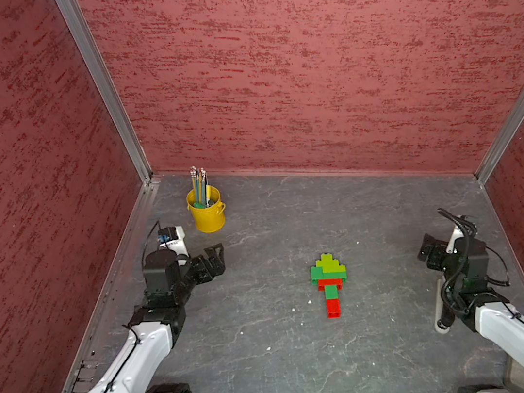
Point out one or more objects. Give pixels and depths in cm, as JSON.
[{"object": "yellow pencil cup", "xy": [209, 213], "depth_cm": 101.4}, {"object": "pencils in cup", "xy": [200, 187], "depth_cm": 100.3}]
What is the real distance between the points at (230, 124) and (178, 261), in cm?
54.7
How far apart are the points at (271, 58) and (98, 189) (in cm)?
60.1
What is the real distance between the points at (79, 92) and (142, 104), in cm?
17.7
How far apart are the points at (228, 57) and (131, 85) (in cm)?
30.5
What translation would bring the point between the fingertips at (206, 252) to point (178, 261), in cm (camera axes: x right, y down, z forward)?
-0.8, -0.5, -18.3
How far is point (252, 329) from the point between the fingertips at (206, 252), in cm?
22.8
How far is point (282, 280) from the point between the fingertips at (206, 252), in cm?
23.1
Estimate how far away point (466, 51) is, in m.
0.920
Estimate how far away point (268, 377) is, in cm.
81.9
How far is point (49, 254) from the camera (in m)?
0.787
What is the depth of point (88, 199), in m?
0.941
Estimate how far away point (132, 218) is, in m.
1.176
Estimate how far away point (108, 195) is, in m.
1.038
